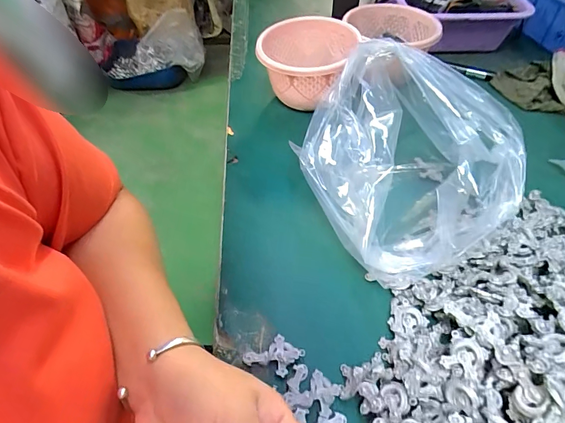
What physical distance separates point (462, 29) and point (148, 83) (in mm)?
1830

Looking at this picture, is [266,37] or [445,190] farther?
[266,37]

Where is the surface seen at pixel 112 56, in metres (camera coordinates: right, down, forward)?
(-0.953, -0.868, 2.057)

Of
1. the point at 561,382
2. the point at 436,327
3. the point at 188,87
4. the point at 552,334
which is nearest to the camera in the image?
the point at 561,382

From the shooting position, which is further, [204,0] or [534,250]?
[204,0]

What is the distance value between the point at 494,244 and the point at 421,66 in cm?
18.7

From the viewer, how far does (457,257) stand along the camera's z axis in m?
0.35

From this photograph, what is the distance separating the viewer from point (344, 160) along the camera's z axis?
368 millimetres

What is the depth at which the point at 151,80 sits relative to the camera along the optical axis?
2.05 meters

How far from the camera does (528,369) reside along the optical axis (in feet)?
0.78

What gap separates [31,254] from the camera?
0.21 meters

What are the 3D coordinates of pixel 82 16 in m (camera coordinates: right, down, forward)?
(-1.046, -1.025, 1.921)

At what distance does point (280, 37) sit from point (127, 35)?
85.77 inches

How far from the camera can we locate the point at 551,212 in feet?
1.33

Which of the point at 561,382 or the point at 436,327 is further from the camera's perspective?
the point at 436,327

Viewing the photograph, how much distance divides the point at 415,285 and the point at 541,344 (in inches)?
4.26

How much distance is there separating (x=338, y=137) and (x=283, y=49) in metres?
0.29

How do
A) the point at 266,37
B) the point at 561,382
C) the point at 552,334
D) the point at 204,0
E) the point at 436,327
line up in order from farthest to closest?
1. the point at 204,0
2. the point at 266,37
3. the point at 436,327
4. the point at 552,334
5. the point at 561,382

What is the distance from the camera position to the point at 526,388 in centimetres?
23.6

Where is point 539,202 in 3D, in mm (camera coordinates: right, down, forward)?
(290, -10, 414)

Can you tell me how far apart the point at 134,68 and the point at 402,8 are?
1817 millimetres

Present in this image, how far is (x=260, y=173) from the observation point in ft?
1.59

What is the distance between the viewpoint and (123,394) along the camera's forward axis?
222 millimetres
